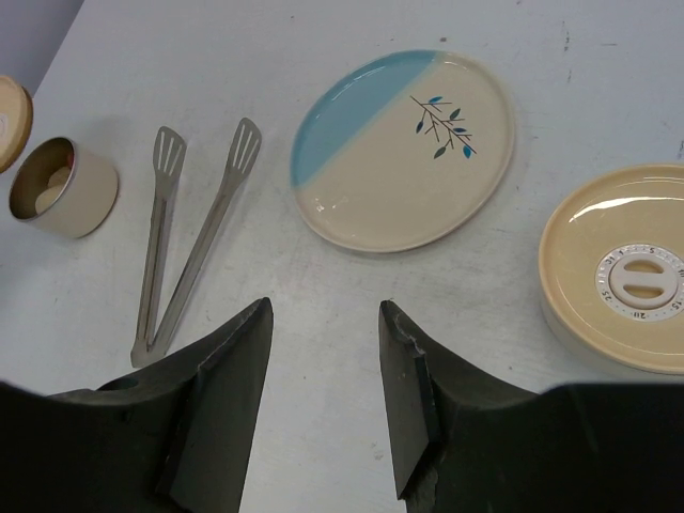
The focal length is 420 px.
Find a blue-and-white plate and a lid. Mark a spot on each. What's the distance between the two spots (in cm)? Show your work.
Blue-and-white plate: pixel (402, 150), depth ≈ 37.8 cm
Lid: pixel (15, 130), depth ≈ 42.3 cm
Offset across the image ≈ 39.0 cm
Depth offset = 42.3 − 37.8 = 4.5 cm
Distance = √(offset across the image² + depth offset²) = √(39.0² + 4.5²) = 39.3 cm
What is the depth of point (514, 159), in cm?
34.1
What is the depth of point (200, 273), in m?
0.436
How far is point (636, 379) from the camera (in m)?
0.262
